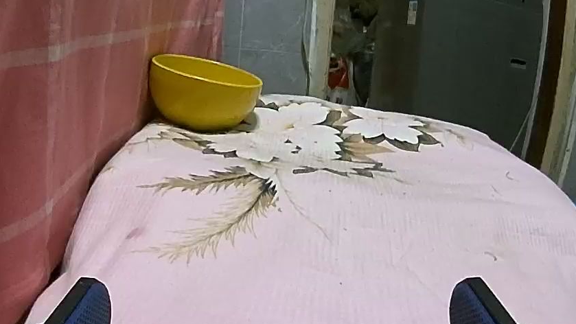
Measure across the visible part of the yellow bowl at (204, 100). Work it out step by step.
Physical size ≈ 12.4 cm
Edges: (148, 81), (253, 108)
Size in pixels = √((253 − 148)² + (108 − 81)²) = 108 px
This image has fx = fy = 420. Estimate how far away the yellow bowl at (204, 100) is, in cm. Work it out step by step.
Depth = focal length × physical size ÷ size in pixels = 420 × 12.4 ÷ 108 = 48.2 cm
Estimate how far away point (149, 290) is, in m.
0.21
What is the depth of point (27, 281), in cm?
24.1
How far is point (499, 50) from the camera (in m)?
1.26
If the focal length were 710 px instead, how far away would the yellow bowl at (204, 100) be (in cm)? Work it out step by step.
Depth = focal length × physical size ÷ size in pixels = 710 × 12.4 ÷ 108 = 81.5 cm
